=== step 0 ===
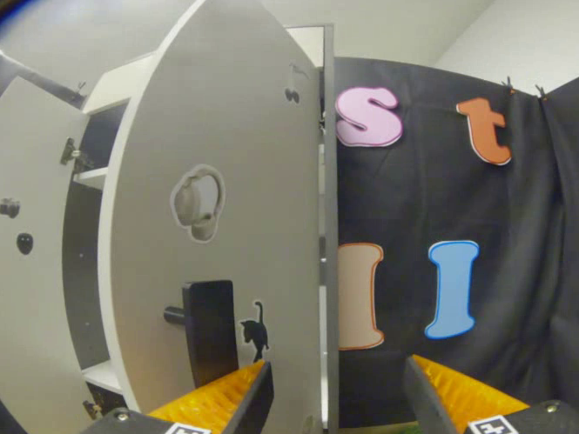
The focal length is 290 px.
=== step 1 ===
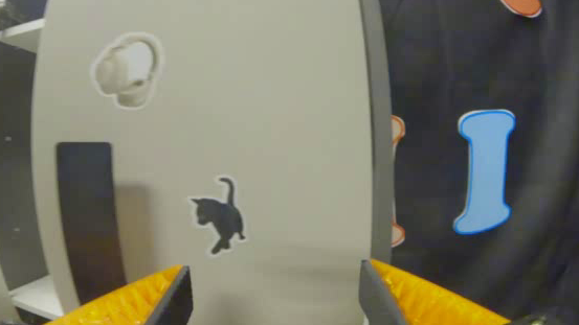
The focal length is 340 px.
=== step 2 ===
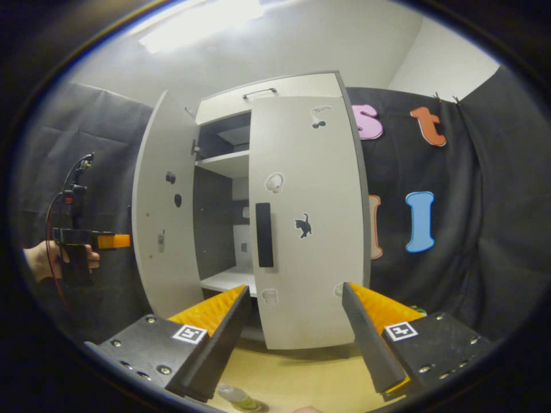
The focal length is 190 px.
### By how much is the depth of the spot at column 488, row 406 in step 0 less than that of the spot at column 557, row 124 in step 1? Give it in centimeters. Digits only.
58.8

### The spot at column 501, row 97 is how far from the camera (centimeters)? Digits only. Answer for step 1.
65.2

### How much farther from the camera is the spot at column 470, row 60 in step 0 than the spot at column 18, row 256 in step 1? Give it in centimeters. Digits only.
90.7

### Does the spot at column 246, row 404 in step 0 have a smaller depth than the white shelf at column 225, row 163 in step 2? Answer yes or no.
yes

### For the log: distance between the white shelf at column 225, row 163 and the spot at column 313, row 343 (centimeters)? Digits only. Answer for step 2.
69.0

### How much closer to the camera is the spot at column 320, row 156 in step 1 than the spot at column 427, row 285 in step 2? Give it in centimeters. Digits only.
36.3

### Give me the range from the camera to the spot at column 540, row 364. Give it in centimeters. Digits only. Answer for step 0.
55.4

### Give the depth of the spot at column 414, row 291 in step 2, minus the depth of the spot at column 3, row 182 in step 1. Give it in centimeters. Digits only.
29.5

